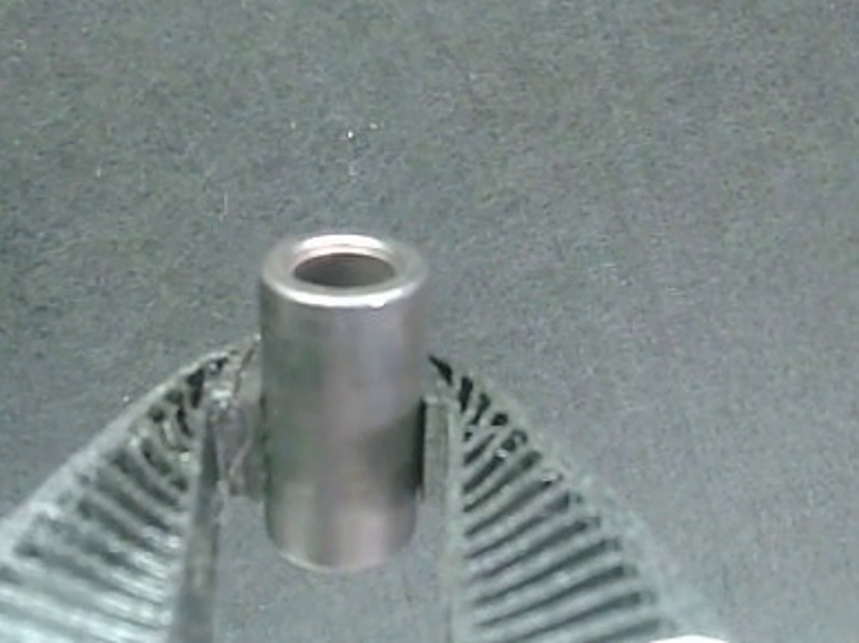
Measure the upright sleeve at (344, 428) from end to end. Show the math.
Actual size ≈ 4.1 cm
Edge pixels: (344, 233), (344, 568)
Size in the image = 568 − 233 = 335 px
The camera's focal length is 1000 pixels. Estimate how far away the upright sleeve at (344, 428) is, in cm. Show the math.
Distance from the camera = focal length × actual size / size in the image = 1000 × 4.1 / 335 = 12.2 cm
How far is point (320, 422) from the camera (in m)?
0.12
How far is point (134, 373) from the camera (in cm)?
21.4
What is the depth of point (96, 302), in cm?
21.4
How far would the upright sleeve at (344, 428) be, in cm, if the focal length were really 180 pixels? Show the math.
Distance from the camera = focal length × actual size / size in the image = 180 × 4.1 / 335 = 2.2 cm
